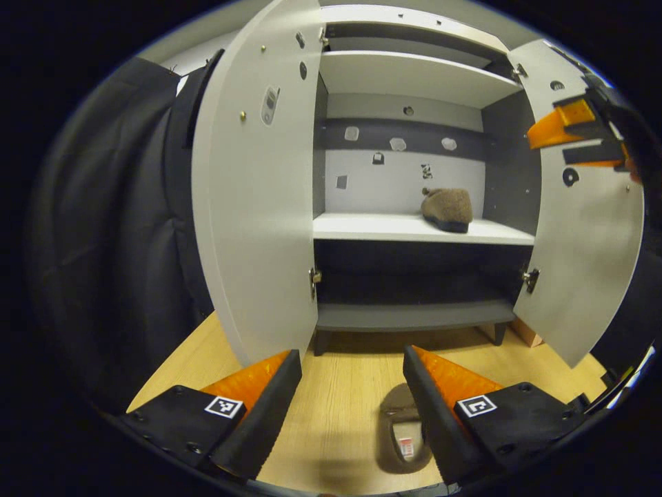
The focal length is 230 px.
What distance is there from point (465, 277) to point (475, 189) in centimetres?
31.6

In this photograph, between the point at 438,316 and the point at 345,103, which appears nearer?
the point at 438,316

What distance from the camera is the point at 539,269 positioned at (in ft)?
0.959

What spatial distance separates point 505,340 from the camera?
41.0 centimetres

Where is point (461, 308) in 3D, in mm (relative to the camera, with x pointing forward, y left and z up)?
(424, -296, -157)

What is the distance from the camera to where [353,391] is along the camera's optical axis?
34.7cm

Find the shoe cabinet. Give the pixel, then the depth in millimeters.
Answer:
[417, 314], 423 millimeters

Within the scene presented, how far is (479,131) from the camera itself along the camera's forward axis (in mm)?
494

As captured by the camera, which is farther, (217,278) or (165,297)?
(165,297)

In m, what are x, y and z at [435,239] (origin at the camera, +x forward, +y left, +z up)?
(0.345, -0.177, 0.017)

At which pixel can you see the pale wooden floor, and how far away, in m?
(338, 386), 0.362 m

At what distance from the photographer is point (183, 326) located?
2.651 feet

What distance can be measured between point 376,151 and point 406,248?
1.095 ft

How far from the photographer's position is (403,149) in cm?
56.0

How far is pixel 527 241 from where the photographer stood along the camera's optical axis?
31.5 cm

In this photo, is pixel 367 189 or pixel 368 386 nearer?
pixel 368 386

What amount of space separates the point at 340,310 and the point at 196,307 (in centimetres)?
85.3

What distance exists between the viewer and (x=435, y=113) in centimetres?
50.5

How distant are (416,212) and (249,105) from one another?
581 mm
